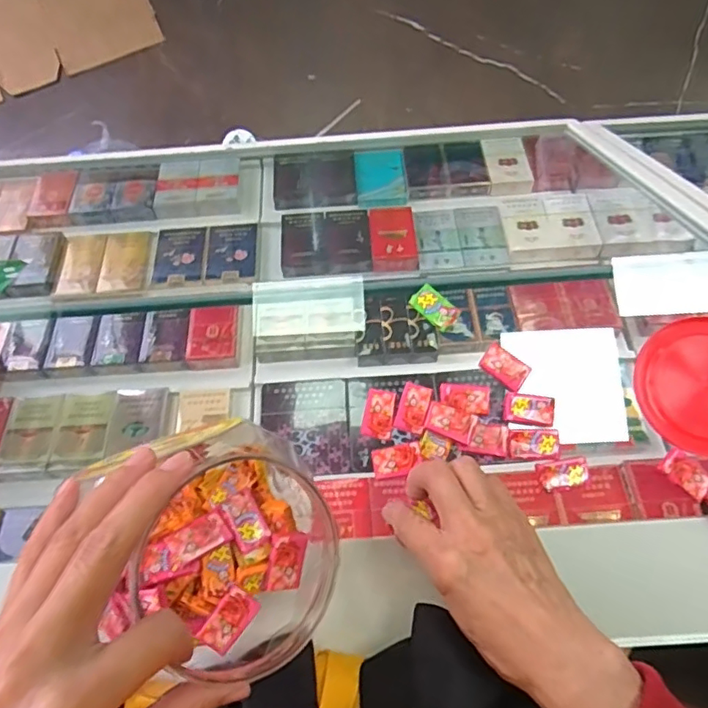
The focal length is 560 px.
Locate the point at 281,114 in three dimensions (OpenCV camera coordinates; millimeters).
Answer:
(-179, -588, 1386)

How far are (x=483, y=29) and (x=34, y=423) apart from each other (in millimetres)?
1407

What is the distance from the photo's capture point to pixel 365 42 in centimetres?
139.5

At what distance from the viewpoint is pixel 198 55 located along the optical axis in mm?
1412

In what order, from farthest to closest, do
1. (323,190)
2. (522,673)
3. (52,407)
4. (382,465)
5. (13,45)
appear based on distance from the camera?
(13,45), (323,190), (52,407), (382,465), (522,673)

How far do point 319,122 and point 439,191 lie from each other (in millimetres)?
751

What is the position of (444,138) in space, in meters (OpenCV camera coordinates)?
(0.123, -0.292, 0.766)

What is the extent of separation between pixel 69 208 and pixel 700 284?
2.376ft

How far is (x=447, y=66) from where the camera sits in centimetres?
141.9

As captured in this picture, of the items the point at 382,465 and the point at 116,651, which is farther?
the point at 382,465

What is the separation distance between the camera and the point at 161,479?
24.3 centimetres

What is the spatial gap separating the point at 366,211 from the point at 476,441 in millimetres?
404

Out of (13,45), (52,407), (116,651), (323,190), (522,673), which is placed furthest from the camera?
(13,45)

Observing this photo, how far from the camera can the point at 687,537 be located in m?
0.41

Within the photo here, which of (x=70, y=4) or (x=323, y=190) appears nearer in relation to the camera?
(x=323, y=190)

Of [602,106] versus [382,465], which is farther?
[602,106]

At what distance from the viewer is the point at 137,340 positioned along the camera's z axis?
2.062 ft

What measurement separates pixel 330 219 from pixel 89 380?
33.8 centimetres

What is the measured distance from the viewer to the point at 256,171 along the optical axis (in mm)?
766

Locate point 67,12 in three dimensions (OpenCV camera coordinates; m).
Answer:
(-0.710, -0.847, 1.400)

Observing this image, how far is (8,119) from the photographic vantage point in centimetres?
129.9

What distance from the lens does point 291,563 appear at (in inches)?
13.80

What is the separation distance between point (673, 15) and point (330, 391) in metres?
1.48
